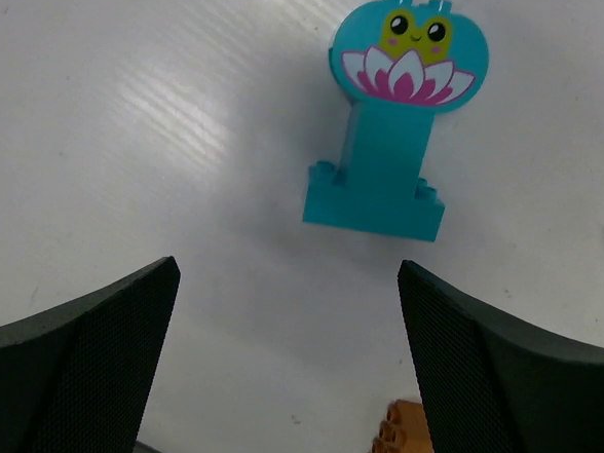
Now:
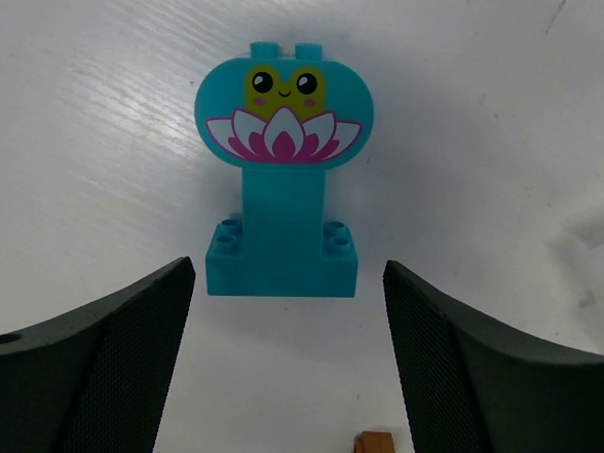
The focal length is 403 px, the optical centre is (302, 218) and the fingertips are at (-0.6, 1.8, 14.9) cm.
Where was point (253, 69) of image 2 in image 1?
[393, 12]
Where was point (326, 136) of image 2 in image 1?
[442, 82]
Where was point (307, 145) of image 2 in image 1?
[424, 88]
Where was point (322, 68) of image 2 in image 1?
[451, 20]
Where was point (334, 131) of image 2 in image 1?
[450, 79]
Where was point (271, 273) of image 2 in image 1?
[365, 207]
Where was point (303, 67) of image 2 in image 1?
[436, 16]
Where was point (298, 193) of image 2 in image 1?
[407, 133]
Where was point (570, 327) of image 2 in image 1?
out of view
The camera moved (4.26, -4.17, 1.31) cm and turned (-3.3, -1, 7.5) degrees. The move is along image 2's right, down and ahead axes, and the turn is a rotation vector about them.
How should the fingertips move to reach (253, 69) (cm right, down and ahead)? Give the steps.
In image 1: (393, 12)
Lens distortion: small
With the camera's turn undone = (393, 12) rotated by (3.3, 1, -7.5) degrees = (373, -30)
Shift in x = 373 - 253 = 120 px
Pixels from centre = 373 - 302 = 71 px
Depth = (focal length · move right - pixels from centre · move ahead) / shift = (403 · 4.26 - 71 · 1.31) / 120 = (1716.78 - 93.01) / 120 = 1623.77 / 120 = 13.5 cm
Right of the camera = (x - centre x) · depth / focal length = (253 - 302) · 13.5 / 403 = -1.6 cm
Down from the camera = (y - centre y) · depth / focal length = (69 - 218) · 13.5 / 403 = -5.0 cm
Offset = (right, down, depth) - fingertips = (-1.6, -5.0, 13.5) - (-0.6, 1.8, 14.9) = (-1.0, -6.8, -1.4) cm
Would the fingertips close on that exact spot? no
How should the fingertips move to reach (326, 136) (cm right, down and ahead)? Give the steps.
In image 1: (442, 82)
Lens distortion: small
With the camera's turn undone = (442, 82) rotated by (3.3, 1, -7.5) degrees = (432, 36)
Shift in x = 432 - 326 = 106 px
Pixels from centre = 432 - 302 = 130 px
Depth = (focal length · move right - pixels from centre · move ahead) / shift = (403 · 4.26 - 130 · 1.31) / 106 = (1716.78 - 170.3) / 106 = 1546.48 / 106 = 14.6 cm
Right of the camera = (x - centre x) · depth / focal length = (326 - 302) · 14.6 / 403 = 0.9 cm
Down from the camera = (y - centre y) · depth / focal length = (136 - 218) · 14.6 / 403 = -3.0 cm
Offset = (right, down, depth) - fingertips = (0.9, -3.0, 14.6) - (-0.6, 1.8, 14.9) = (1.5, -4.8, -0.3) cm
Would the fingertips close on that exact spot? no
